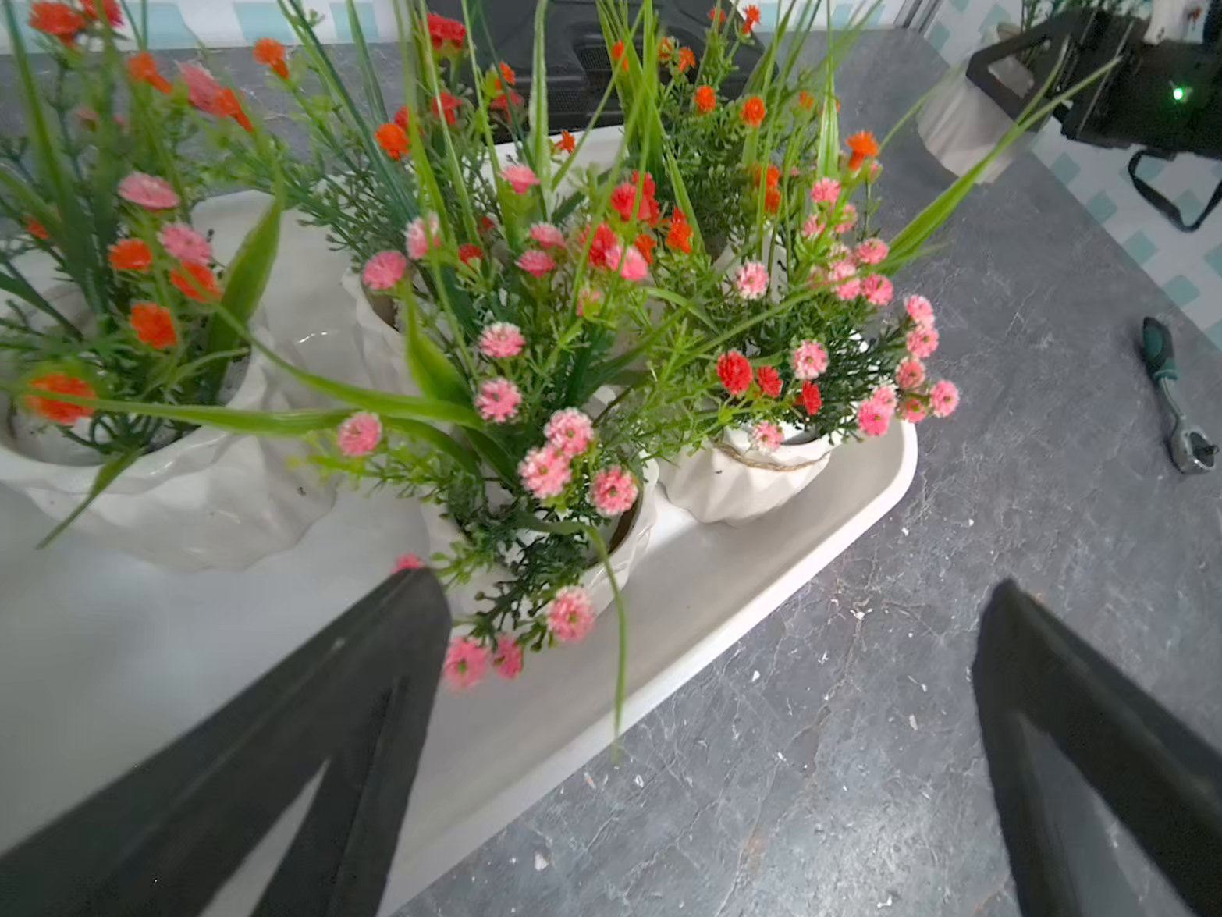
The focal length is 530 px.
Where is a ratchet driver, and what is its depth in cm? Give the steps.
Position in the image: (1165, 379)
Endpoints: (1141, 325), (1202, 473)
Apparent size = sqrt((1202 - 1141)**2 + (473 - 325)**2) = 160 px
Physical size ~ 14.9 cm
Distance = focal length * physical size / apparent size = 530 * 14.9 / 160 = 49.4 cm
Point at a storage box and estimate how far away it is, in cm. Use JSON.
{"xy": [729, 616], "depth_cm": 22.3}
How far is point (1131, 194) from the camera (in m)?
0.56
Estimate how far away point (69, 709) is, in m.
0.19
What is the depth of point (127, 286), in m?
0.15
